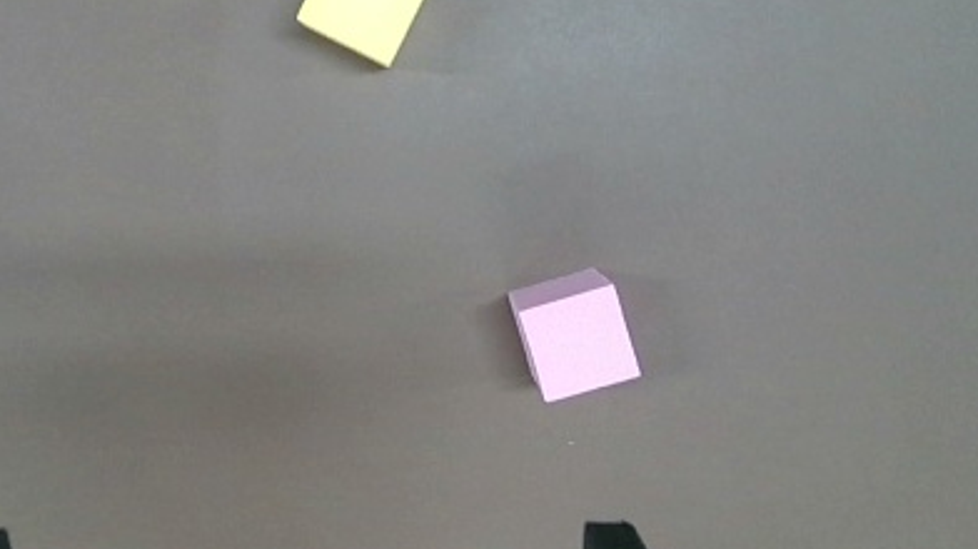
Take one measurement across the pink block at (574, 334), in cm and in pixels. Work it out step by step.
Actual size ≈ 6.3 cm
Endpoints: (524, 350), (624, 319)
Apparent size = √((624 - 524)² + (350 - 319)²) = 105 px
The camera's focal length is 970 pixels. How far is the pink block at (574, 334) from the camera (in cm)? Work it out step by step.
Depth = focal length × actual size / apparent size = 970 × 6.3 / 105 = 58.2 cm
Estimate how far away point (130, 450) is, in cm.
66.8
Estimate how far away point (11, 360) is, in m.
0.667
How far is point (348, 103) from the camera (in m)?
0.640
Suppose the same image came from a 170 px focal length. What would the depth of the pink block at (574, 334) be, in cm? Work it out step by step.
Depth = focal length × actual size / apparent size = 170 × 6.3 / 105 = 10.2 cm
